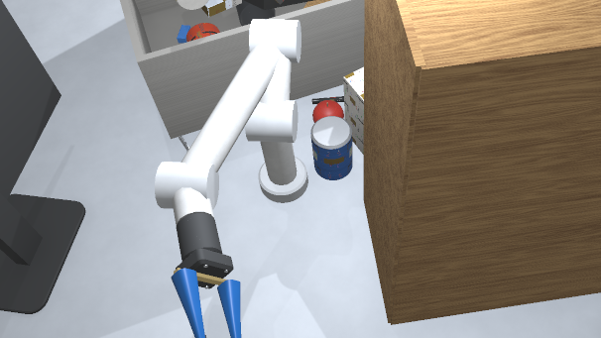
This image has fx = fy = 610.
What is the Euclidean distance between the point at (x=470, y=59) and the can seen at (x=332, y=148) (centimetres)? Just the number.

58.2

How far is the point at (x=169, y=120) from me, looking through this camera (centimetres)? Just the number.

119.0

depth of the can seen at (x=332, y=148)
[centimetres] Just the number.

105.8

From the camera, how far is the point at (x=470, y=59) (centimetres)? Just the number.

48.3

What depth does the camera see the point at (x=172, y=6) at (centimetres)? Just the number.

145.3

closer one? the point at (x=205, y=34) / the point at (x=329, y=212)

point at (x=329, y=212)

